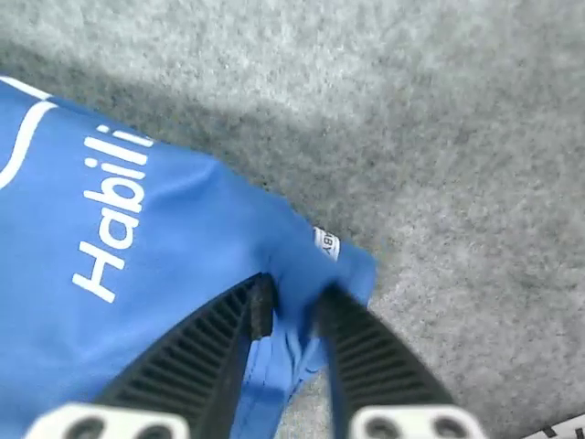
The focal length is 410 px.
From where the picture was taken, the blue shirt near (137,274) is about 15.0 centimeters away.
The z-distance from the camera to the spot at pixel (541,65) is 15.1 centimeters.
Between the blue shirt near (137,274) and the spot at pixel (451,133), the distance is 12.9 centimeters.
